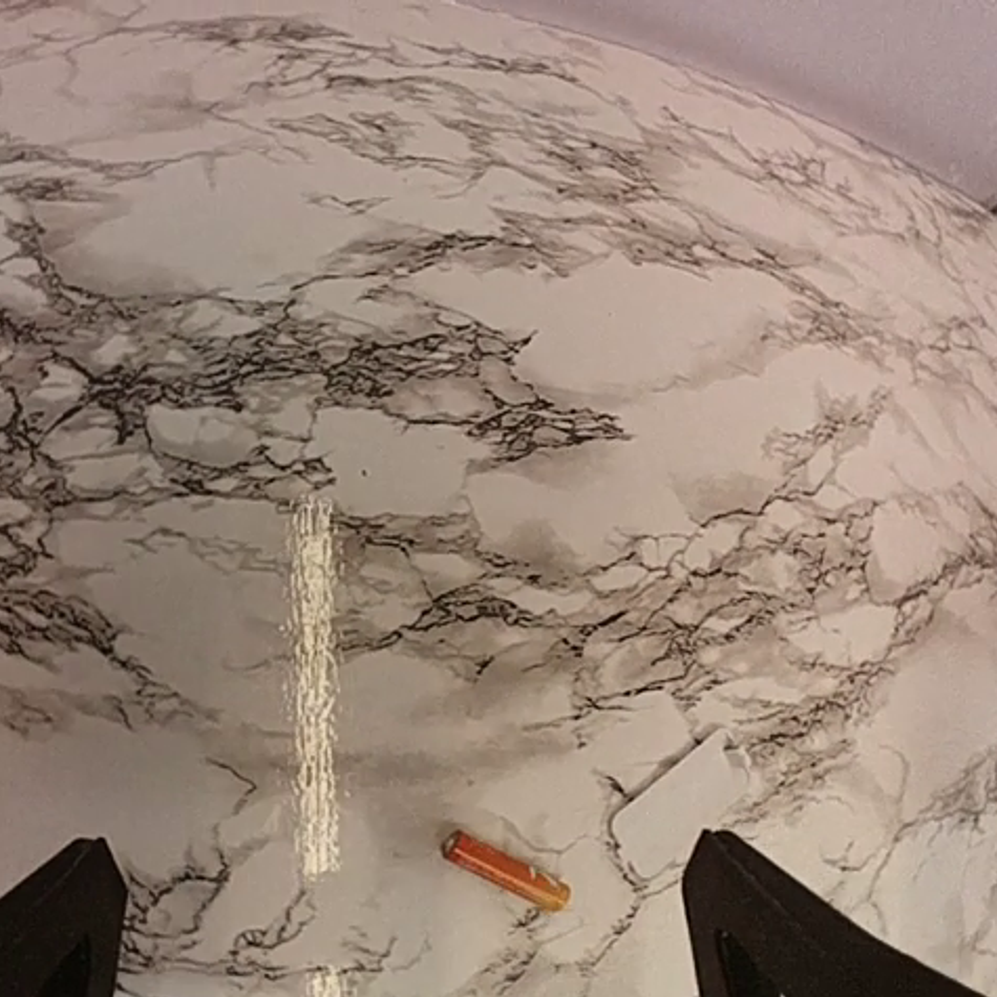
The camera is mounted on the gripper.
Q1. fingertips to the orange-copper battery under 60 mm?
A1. No.

